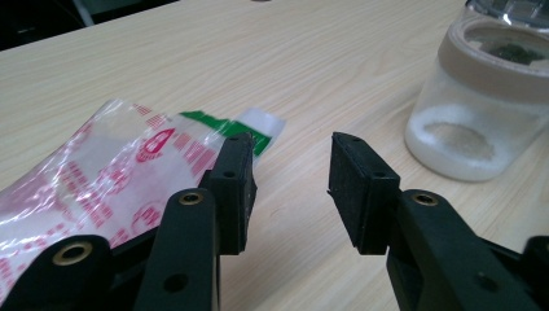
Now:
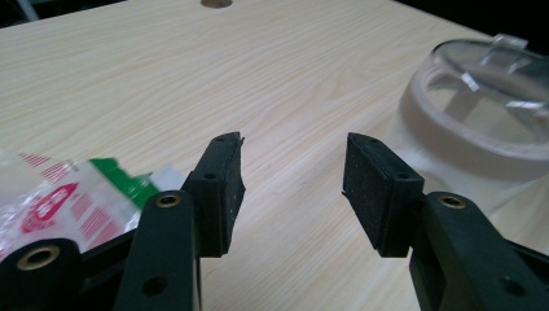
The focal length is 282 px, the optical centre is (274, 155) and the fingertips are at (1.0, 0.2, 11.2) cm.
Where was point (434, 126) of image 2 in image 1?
[479, 62]
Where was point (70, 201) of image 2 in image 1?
[172, 139]
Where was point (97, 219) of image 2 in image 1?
[196, 149]
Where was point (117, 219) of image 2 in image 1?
[211, 149]
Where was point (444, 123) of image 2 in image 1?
[488, 60]
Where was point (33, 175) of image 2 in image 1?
[141, 122]
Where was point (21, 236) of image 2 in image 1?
[137, 165]
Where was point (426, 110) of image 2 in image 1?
[468, 52]
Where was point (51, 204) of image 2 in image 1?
[156, 142]
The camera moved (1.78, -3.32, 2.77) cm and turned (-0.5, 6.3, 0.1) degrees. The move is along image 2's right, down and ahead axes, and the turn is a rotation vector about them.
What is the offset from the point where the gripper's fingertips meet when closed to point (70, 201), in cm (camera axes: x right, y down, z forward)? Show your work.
Match in image 1: (172, 139)
Lens distortion: small
With the camera's turn undone = (172, 139) rotated by (0.5, -6.3, -0.1) degrees = (135, 136)
Shift in x = 135 - 70 = 65 px
Pixels from centre = 135 - 274 = -139 px
Depth = (focal length · move right - pixels from centre · move ahead) / shift = (282 · 1.78 - (-139) · 2.77) / 65 = (501.96 - (-385.03)) / 65 = 886.99 / 65 = 13.6 cm
Right of the camera ≈ -10.0 cm
Down from the camera ≈ 2.2 cm
From the fingertips = (right, down, depth) - fingertips = (-10.0, 2.2, 13.6) - (1.0, 0.2, 11.2) = (-11.0, 2.0, 2.4) cm
Between the fingers? no
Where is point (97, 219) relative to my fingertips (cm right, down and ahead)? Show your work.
Match in image 1: (196, 149)
Lens distortion: small
With the camera's turn undone = (196, 149) rotated by (0.5, -6.3, -0.1) degrees = (161, 146)
Shift in y = 146 - 219 = -73 px
Pixels from centre = 146 - 155 = -9 px
Depth = (focal length · move down - pixels from centre · move ahead) / shift = (282 · (-3.32) - (-9) · 2.77) / (-73) = (-936.24 - (-24.93)) / (-73) = -911.31 / (-73) = 12.5 cm
Right of the camera = (x - centre x) · depth / focal length = (97 - 274) · 12.5 / 282 = -7.8 cm
Down from the camera = (y - centre y) · depth / focal length = (219 - 155) · 12.5 / 282 = 2.8 cm
From the fingertips = (right, down, depth) - fingertips = (-7.8, 2.8, 12.5) - (1.0, 0.2, 11.2) = (-8.8, 2.6, 1.3) cm
Between the fingers? no
